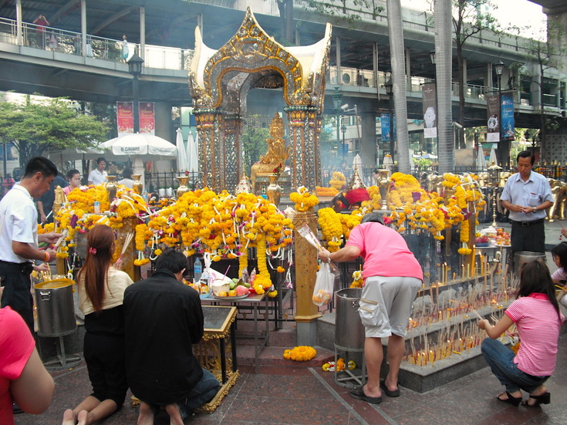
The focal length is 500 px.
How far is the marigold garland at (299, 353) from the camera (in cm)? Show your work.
Edges: (283, 354), (316, 353)
Real size ≈ 37.0 cm
Size in the image = √((316 - 283)² + (354 - 353)²) = 33 px
Distance = focal length × real size / size in the image = 500 × 37.0 / 33 = 560.6 cm
